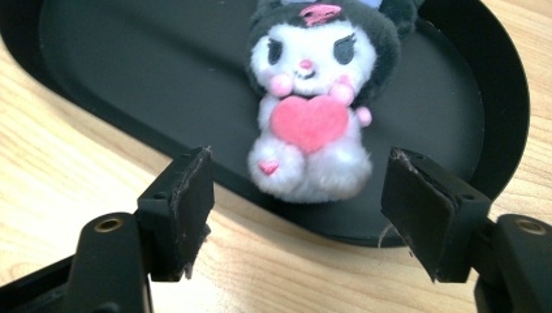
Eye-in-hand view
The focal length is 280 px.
> Need to know the nearer one: the point at [35, 20] or the point at [272, 78].
[A] the point at [35, 20] [B] the point at [272, 78]
[B] the point at [272, 78]
> Give the depth of the point at [258, 63] relative to the camera.
[A] 13.2 cm [B] 5.3 cm [C] 8.4 cm [D] 3.4 cm
[A] 13.2 cm
> The point at [35, 20] is how far from the point at [531, 76]?
[A] 48.9 cm [B] 31.5 cm
[B] 31.5 cm
> The point at [54, 247] nearer to the lens than the point at [262, 103]?
[A] Yes [B] No
[B] No
> Less than 5 cm between the lens and the point at [352, 101]?
[A] No [B] Yes
[A] No
> Need depth of the point at [531, 76] from the camera.
[A] 36.4 cm [B] 164.2 cm [C] 77.3 cm [D] 17.2 cm
[D] 17.2 cm
